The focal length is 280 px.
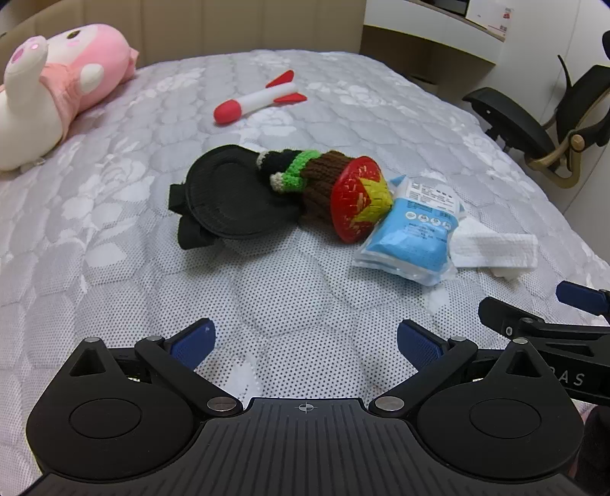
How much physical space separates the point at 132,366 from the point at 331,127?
1.311 ft

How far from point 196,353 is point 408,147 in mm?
392

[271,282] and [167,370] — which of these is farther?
[271,282]

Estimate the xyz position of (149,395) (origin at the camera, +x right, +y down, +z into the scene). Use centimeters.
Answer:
(-4.0, 3.7, 5.8)

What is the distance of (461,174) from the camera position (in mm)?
360

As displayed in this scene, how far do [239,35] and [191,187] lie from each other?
773mm

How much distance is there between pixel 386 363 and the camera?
189 millimetres

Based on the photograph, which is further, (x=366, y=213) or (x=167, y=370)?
(x=366, y=213)

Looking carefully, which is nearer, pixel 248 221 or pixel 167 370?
pixel 167 370

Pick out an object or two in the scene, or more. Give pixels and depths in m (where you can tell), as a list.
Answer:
- pink plush toy (57,84)
- yellow star (360,198): 0.221 m
- folded white cloth (494,248): 0.234 m

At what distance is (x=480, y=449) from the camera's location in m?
0.039

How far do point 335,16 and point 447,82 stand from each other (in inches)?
44.61

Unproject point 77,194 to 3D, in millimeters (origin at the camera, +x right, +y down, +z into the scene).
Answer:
(-283, -72, 266)

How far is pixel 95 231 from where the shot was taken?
0.235 metres

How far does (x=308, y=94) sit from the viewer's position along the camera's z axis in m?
0.476

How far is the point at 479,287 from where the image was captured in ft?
0.778

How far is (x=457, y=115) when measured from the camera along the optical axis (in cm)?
51.1

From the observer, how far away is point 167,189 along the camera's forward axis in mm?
283
